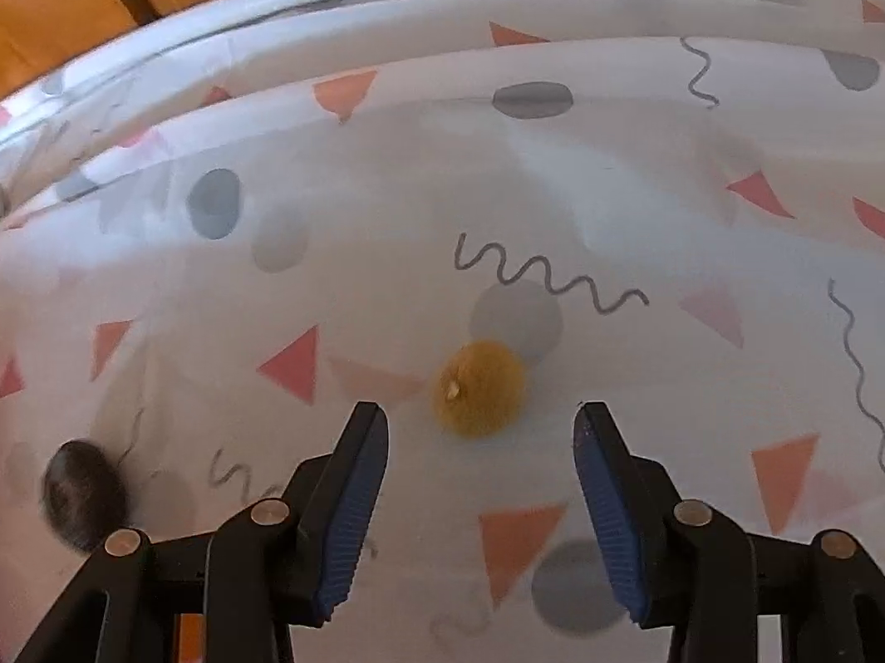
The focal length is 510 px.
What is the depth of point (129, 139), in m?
0.190
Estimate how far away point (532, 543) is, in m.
0.132
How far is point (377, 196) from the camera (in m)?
0.188
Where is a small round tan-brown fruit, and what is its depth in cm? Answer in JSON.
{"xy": [483, 382], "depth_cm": 13.8}
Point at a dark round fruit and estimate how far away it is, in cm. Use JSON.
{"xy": [81, 488], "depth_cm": 13.2}
